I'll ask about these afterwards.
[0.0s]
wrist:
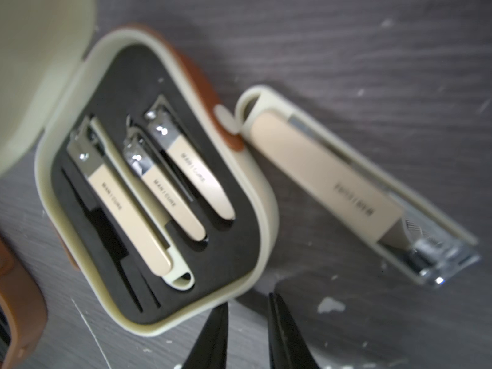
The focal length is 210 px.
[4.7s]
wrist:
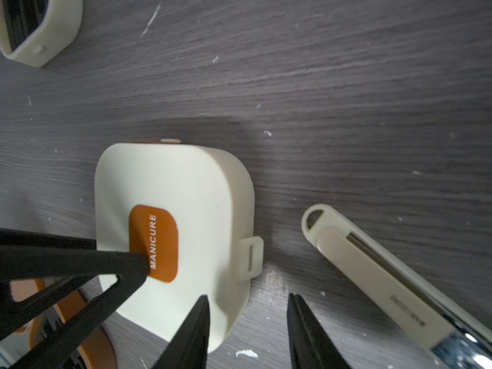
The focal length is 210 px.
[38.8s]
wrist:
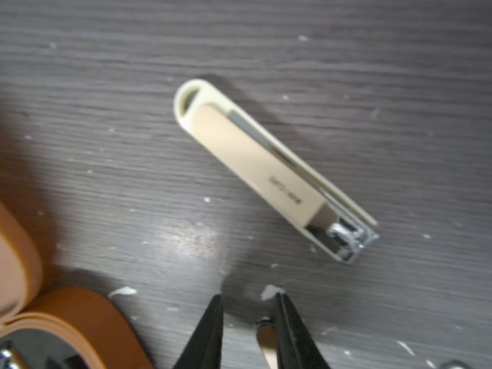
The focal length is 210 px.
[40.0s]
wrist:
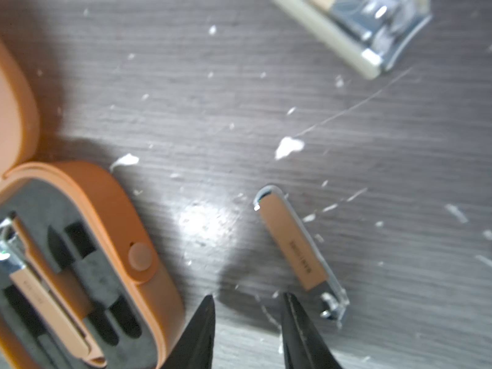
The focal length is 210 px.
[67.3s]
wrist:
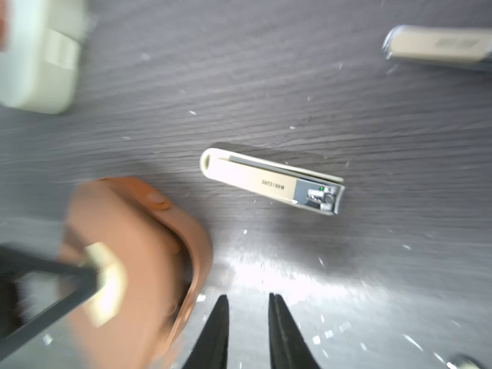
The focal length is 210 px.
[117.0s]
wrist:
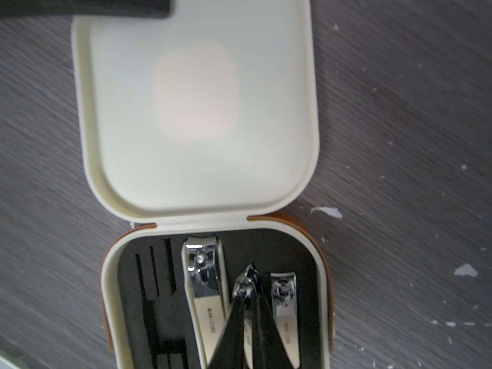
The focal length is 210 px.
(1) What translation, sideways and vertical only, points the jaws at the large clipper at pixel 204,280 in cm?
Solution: left: 2.4, up: 1.1
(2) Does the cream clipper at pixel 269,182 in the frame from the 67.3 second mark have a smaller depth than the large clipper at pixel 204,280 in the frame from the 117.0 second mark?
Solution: No
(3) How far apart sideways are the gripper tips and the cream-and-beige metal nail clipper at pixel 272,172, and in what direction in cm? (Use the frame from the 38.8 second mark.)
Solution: right: 0.5
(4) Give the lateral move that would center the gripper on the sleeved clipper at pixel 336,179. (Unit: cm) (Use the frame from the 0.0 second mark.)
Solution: right: 2.5
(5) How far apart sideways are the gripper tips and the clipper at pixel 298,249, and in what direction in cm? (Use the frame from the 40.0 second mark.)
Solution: right: 1.7
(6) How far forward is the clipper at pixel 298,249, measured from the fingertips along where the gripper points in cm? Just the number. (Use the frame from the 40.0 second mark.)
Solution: 0.5
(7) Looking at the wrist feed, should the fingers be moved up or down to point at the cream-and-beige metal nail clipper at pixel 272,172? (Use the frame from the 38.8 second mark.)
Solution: up
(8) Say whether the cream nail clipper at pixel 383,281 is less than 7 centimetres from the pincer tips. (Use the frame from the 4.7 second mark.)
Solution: Yes
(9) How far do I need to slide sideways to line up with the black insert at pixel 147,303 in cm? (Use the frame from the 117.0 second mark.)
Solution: left: 5.4
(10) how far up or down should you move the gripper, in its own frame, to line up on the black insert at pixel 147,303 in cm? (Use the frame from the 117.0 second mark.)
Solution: down: 0.6
